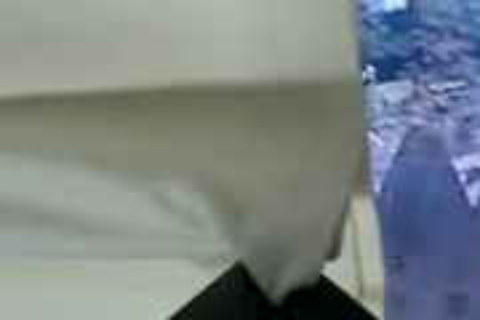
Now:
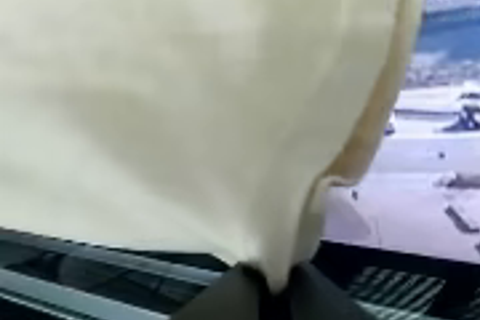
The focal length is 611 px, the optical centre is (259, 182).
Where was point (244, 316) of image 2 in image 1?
on the gripper
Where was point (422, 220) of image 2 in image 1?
out of view
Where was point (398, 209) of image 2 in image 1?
out of view
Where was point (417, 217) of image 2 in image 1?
out of view
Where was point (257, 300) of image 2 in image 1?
on the gripper
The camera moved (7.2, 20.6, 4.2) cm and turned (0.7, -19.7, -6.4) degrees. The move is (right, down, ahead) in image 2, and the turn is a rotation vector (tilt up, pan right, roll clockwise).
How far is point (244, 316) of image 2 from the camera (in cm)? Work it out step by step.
In image 1: it moves with the camera, so can't triangulate
Estimated depth ≈ 12.1 cm
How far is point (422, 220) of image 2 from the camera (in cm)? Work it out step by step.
In image 1: out of view, so can't triangulate
Estimated depth ≈ 27.5 cm
